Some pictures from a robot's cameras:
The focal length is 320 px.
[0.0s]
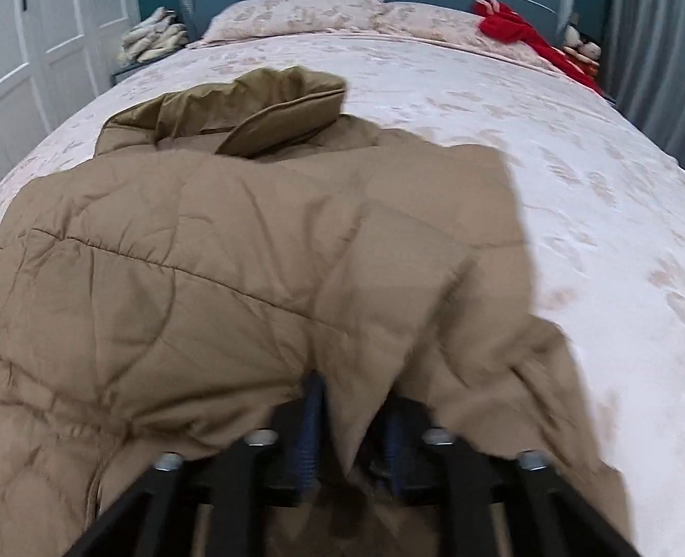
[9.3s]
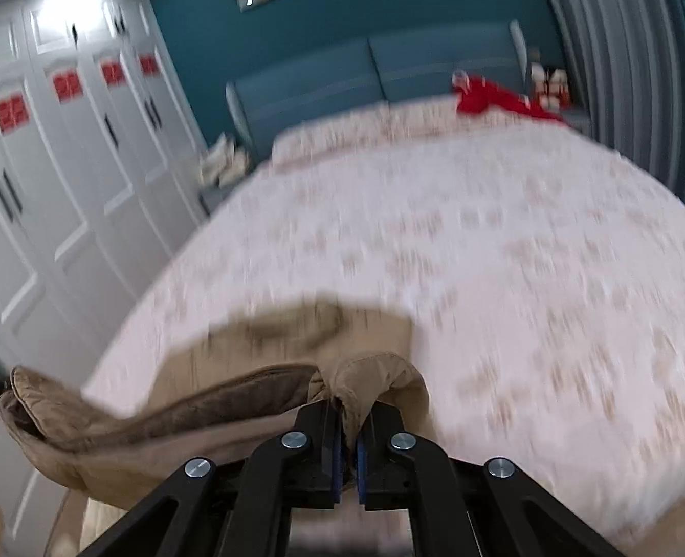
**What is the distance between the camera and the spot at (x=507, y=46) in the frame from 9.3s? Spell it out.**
One hundred thirty centimetres

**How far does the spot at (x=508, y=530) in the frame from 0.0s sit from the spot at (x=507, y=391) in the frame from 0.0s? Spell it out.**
Six centimetres

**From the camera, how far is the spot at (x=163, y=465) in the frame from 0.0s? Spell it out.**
Six centimetres

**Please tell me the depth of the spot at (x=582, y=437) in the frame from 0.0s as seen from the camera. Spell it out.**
Nine centimetres

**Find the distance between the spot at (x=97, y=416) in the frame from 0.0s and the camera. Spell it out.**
Nine centimetres

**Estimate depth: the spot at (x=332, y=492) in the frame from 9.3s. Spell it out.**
Six centimetres

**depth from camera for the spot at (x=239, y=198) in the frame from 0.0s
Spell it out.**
Thirteen centimetres

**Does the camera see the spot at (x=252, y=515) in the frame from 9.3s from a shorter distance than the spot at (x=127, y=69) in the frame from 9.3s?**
Yep

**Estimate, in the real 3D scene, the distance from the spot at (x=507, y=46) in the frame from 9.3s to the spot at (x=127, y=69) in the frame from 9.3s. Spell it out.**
Two hundred thirty-six centimetres

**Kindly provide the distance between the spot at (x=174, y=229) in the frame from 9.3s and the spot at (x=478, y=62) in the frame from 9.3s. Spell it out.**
Two hundred eleven centimetres

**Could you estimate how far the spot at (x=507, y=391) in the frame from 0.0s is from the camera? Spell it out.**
Eleven centimetres

